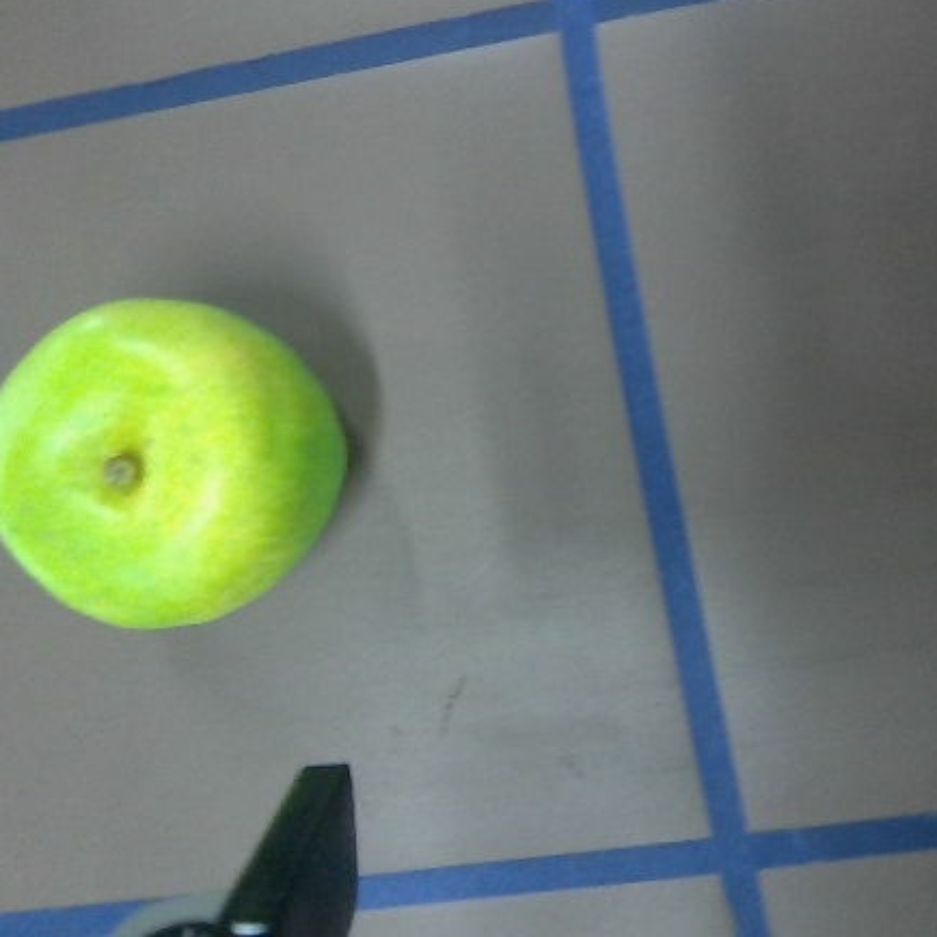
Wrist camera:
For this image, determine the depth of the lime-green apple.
231 millimeters.
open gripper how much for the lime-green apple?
79 millimeters.
